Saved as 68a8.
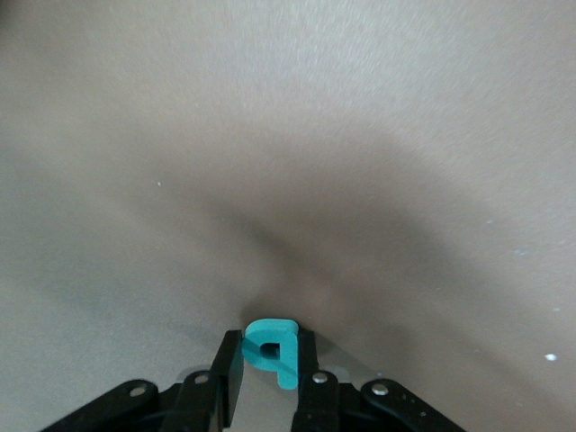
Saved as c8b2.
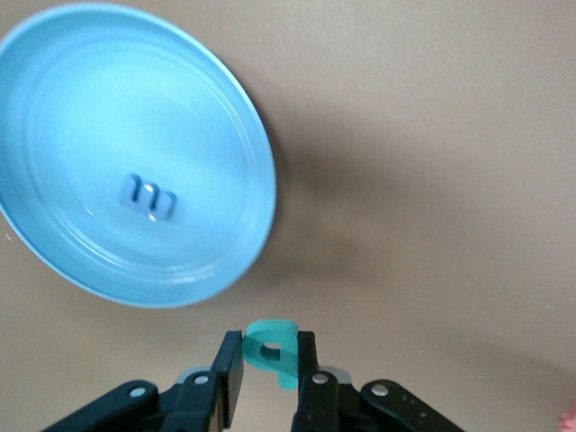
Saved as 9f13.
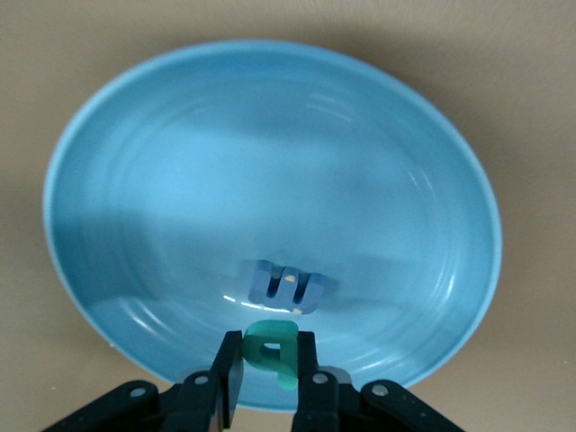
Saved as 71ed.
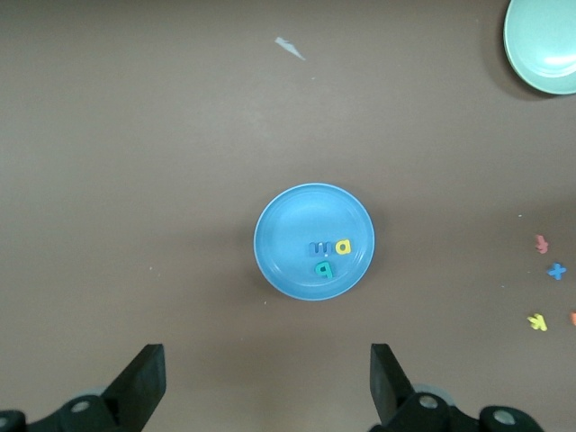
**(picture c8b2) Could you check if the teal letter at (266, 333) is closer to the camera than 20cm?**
Yep.

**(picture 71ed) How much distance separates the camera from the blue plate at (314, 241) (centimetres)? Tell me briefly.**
Roughly 59.1cm.

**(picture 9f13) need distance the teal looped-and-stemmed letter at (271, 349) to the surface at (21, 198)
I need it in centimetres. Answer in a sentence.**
It's about 14.9cm.

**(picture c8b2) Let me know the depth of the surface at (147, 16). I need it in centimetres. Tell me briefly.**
About 18.6cm.

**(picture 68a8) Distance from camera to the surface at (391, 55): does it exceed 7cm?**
Yep.

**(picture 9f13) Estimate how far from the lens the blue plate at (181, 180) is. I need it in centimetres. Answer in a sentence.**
The camera is 16.0cm from the blue plate at (181, 180).

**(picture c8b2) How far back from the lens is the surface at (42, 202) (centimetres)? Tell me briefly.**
About 25.0cm.

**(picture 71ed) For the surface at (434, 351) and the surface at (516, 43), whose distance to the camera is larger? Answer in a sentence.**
The surface at (434, 351), it's more distant.

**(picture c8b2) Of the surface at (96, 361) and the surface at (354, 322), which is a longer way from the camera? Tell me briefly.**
Farther: the surface at (96, 361)

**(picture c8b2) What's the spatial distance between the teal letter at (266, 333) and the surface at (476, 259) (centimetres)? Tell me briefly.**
17.6cm or so.

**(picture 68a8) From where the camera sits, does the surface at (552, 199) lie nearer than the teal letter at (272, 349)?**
Yep.

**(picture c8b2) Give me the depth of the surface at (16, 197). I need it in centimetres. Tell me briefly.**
Somewhere near 24.2cm.

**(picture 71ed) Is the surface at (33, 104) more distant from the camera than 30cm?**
Yep.

